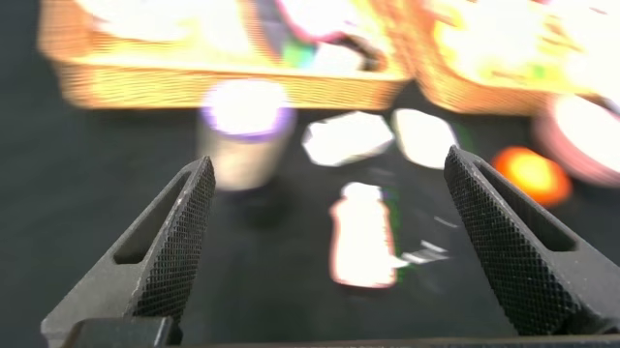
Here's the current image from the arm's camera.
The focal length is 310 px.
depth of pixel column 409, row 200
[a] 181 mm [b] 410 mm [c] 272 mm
[b] 410 mm
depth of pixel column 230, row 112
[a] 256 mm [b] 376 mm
[a] 256 mm
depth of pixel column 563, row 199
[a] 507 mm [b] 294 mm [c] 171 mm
[a] 507 mm
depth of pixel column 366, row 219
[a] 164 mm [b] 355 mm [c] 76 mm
[b] 355 mm
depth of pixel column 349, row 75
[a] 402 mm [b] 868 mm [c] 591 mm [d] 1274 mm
[a] 402 mm
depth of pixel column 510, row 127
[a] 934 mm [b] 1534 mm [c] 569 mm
[c] 569 mm
